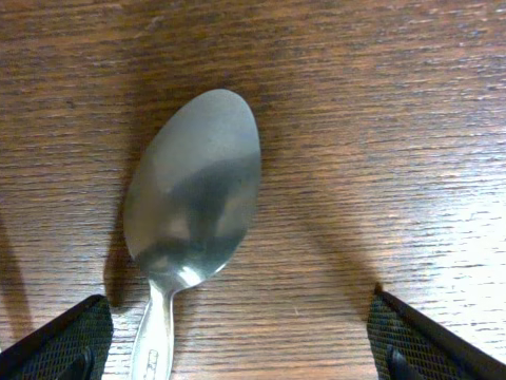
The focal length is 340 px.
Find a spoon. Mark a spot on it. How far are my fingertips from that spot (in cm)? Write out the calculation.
Where the fingertips would meet: pixel (238, 312), depth ≈ 9.5 cm
Spoon: pixel (195, 183), depth ≈ 7.6 cm
Ahead = object depth - fingertip depth = 7.6 - 9.5 = -1.9 cm
Right of the fingertips ≈ -0.9 cm
Down from the fingertips ≈ -3.5 cm
Distance = √(ahead² + right² + down²) = √((-1.9)² + (-0.9)² + (-3.5)²) = 4.1 cm
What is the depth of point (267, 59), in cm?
7.4
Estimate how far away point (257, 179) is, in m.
0.079
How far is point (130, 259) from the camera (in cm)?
9.4
